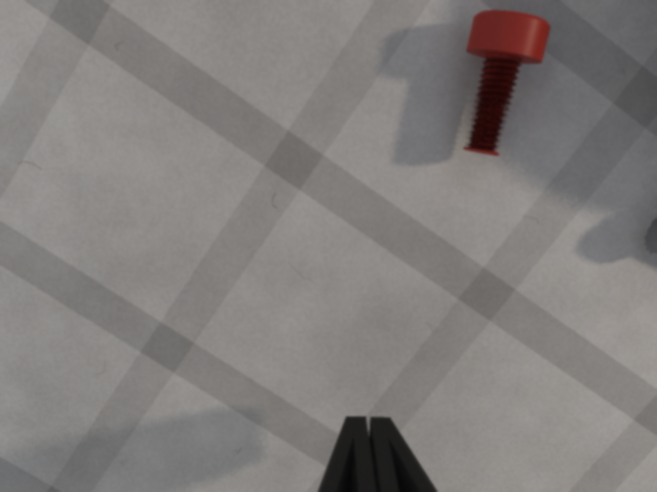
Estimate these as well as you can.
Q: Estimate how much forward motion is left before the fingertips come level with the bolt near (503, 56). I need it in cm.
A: 1.0
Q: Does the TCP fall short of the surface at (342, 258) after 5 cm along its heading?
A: No.
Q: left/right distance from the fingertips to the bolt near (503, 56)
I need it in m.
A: 0.026 to the right
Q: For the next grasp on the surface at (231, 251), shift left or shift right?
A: left
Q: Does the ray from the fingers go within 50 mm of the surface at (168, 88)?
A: No.
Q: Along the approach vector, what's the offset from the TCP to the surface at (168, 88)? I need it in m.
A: 0.021
